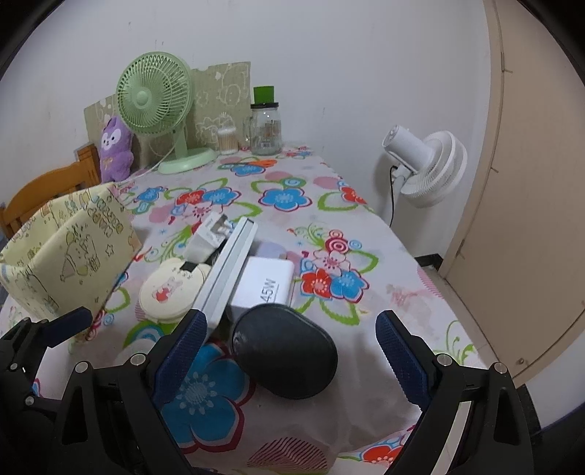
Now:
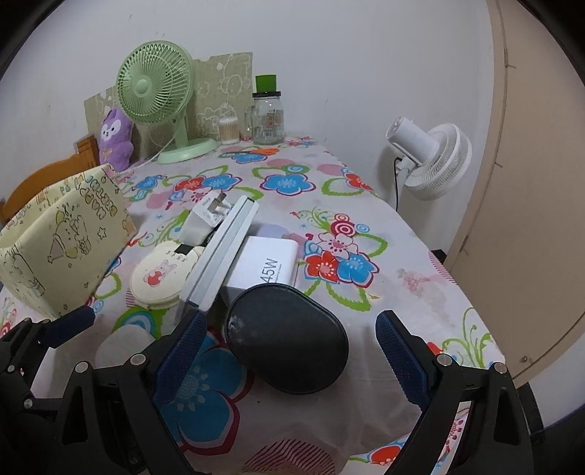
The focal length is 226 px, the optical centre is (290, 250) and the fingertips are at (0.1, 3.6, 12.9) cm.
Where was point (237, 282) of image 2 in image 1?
[240, 301]
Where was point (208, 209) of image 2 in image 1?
[211, 230]
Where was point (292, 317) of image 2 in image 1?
[289, 333]
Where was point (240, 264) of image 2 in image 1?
[242, 284]
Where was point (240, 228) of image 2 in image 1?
[241, 250]
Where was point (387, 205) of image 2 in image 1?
[380, 220]
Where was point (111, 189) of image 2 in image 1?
[117, 207]
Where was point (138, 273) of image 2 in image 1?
[146, 288]
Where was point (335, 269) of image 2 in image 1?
[328, 286]
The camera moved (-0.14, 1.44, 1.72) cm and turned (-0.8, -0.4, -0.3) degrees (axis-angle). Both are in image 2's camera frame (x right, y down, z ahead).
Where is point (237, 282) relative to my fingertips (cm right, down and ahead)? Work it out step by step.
In image 1: (240, 301)
Lens distortion: too large to triangulate
Depth: about 14.3 cm
Right of the camera = (x - centre x) * depth / focal length = (237 - 290) * 14.3 / 226 = -3.4 cm
Down from the camera = (y - centre y) * depth / focal length = (282 - 250) * 14.3 / 226 = 2.0 cm
From the fingertips = (right, down, depth) - fingertips = (-3.4, 2.0, 14.3) - (0.1, 3.6, 12.9) = (-3.5, -1.6, 1.4) cm
Would closing now pinch that exact spot? no
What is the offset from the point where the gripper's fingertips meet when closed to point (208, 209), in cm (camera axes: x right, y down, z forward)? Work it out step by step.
In image 1: (211, 230)
Lens distortion: too large to triangulate
Depth: about 19.0 cm
Right of the camera: about -7.3 cm
Down from the camera: about -3.7 cm
From the fingertips = (right, down, depth) - fingertips = (-7.3, -3.7, 19.0) - (0.1, 3.6, 12.9) = (-7.4, -7.3, 6.1) cm
Would closing now pinch that exact spot? no
